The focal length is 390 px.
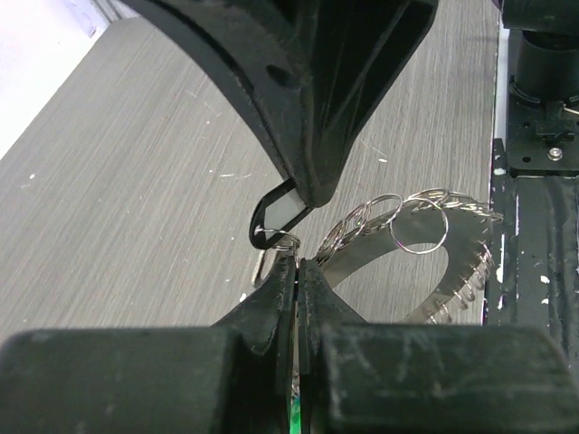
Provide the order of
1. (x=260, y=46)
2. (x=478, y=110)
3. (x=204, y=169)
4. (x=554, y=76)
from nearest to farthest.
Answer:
(x=260, y=46) → (x=554, y=76) → (x=478, y=110) → (x=204, y=169)

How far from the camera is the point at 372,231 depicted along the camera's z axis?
5.99 inches

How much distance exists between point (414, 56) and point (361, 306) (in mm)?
305

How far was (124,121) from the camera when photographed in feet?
1.879

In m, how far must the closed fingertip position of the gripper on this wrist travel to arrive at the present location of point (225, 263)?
0.233

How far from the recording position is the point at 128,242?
0.432m

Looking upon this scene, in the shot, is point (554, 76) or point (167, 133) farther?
point (167, 133)

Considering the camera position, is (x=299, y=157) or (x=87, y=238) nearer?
(x=299, y=157)

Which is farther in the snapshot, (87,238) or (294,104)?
(87,238)

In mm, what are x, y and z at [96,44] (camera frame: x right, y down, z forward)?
(-372, -332, 761)

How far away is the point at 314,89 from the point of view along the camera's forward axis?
0.318 feet

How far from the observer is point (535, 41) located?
0.304 m

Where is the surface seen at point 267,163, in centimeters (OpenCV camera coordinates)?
(-2.4, -5.8, 42.7)

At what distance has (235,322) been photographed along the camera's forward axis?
3.32 inches

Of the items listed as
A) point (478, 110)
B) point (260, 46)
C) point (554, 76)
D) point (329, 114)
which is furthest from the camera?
point (478, 110)

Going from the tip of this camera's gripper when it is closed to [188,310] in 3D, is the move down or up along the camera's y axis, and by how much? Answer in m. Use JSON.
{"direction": "down", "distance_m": 0.066}

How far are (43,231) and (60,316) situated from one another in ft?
0.459

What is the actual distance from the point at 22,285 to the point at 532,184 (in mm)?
534

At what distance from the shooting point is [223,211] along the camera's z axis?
1.348 feet

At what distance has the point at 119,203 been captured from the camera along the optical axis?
18.63 inches

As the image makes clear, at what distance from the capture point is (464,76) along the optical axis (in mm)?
405

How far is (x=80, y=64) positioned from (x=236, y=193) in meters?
0.528

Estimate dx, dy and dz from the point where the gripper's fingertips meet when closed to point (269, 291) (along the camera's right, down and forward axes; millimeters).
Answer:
(-8, 2, -42)

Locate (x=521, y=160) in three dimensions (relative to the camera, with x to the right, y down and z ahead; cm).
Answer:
(19.5, -4.7, 32.0)

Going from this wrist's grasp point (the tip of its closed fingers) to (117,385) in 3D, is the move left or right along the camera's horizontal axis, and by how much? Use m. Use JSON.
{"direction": "left", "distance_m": 0.016}

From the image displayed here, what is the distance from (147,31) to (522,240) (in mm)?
712

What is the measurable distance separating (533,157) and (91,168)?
0.518 metres
